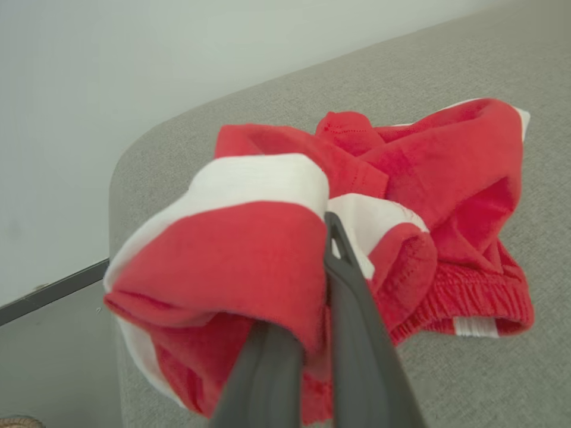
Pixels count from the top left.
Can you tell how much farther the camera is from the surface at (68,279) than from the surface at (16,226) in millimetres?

111 millimetres

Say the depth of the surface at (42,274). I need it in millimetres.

591 millimetres

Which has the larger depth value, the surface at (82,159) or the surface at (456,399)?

the surface at (82,159)

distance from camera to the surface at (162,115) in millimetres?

436 millimetres

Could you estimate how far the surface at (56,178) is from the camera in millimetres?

455 millimetres

